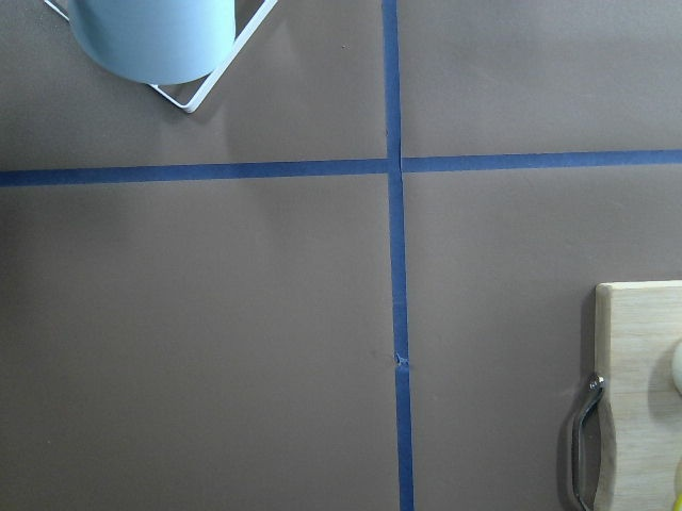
the spot at pixel (222, 132) → the spot at pixel (374, 357) length (millimetres) = 180
the spot at pixel (555, 76) z distance from camera (millimetres) = 336
estimated depth of the spot at pixel (557, 439) (millimetres) = 349
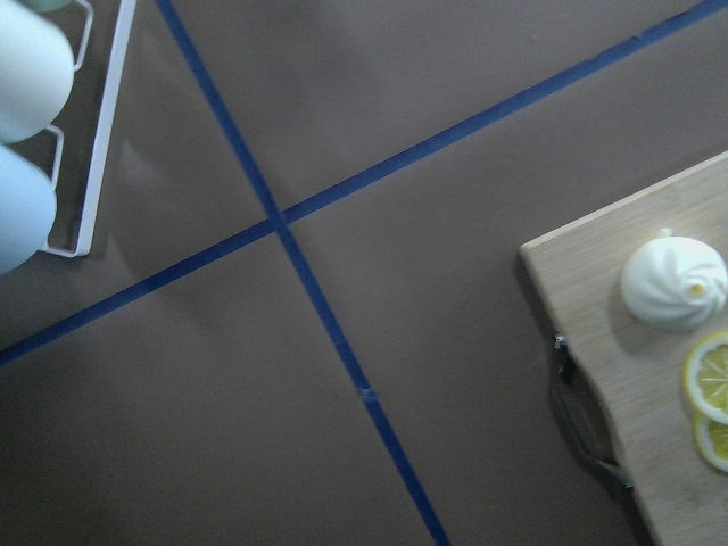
the spot at pixel (330, 305) → the spot at pixel (527, 355) length (millimetres) = 138
the spot at pixel (81, 528) z distance from camera (millimetres) = 387
estimated depth of the spot at pixel (5, 287) (millimetres) = 376
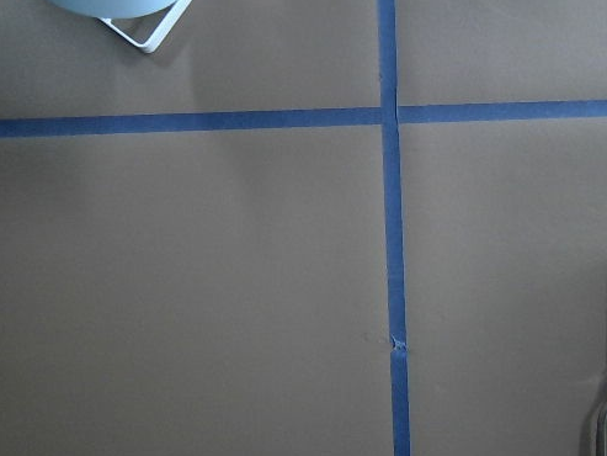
the spot at pixel (193, 147) → the spot at pixel (11, 380) length (millimetres) = 166
the spot at pixel (193, 147) z distance from camera (millimetres) = 324
estimated depth of the spot at pixel (36, 131) (millimetres) = 322
